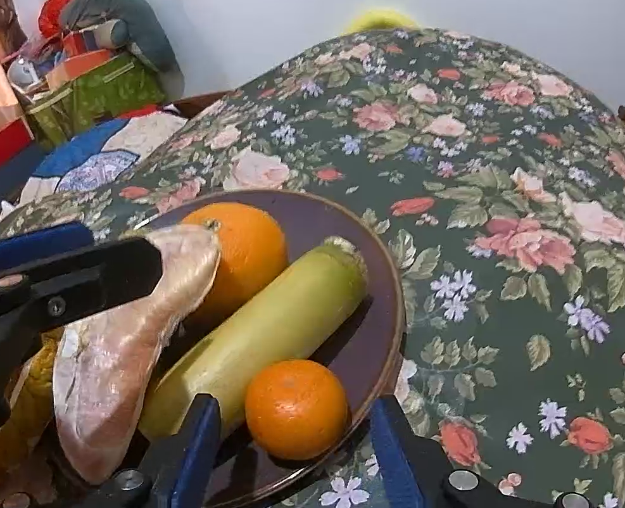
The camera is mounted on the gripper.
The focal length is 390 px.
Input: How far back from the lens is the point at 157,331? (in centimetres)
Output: roughly 13 centimetres
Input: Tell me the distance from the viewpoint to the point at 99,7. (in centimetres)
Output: roughly 122 centimetres
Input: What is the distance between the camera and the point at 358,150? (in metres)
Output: roughly 0.32 metres
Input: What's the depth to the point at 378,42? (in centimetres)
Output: roughly 47 centimetres
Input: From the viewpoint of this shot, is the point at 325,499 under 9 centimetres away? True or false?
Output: false
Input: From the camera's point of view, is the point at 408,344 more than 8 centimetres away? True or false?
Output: true
